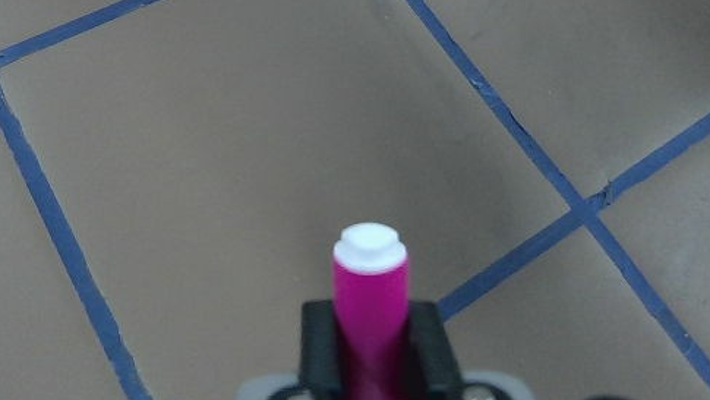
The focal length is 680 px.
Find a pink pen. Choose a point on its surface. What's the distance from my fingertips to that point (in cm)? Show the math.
Where the fingertips would meet: pixel (367, 345), depth ≈ 16.0 cm
Pink pen: pixel (371, 264), depth ≈ 13.5 cm
Forward = object depth - fingertip depth = 13.5 - 16.0 = -2.5 cm
Right of the fingertips ≈ -0.1 cm
Down from the fingertips ≈ -2.5 cm
Distance = √(forward² + right² + down²) = √((-2.5)² + (-0.1)² + (-2.5)²) = 3.5 cm
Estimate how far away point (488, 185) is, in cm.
37.7
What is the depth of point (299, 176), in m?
0.366
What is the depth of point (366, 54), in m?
0.405
